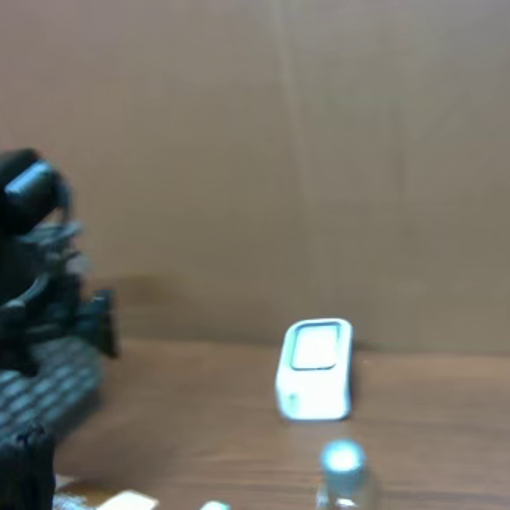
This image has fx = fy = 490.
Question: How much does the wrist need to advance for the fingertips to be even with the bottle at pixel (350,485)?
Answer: 0.178 metres

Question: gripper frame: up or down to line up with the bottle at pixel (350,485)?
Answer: down

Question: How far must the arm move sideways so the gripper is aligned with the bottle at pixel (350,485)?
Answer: 0.027 metres to the right

